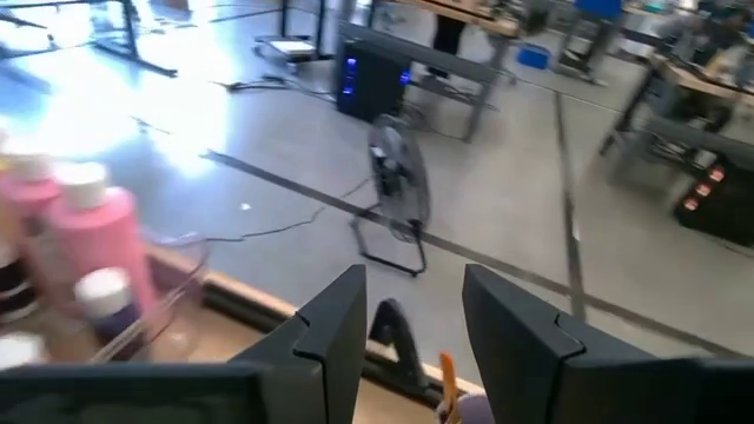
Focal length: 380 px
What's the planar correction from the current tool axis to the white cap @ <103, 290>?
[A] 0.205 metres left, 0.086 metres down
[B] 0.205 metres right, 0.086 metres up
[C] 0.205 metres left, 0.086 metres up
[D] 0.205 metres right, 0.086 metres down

[A]

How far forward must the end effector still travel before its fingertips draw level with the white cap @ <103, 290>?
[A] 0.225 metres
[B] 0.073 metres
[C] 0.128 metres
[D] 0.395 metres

[C]

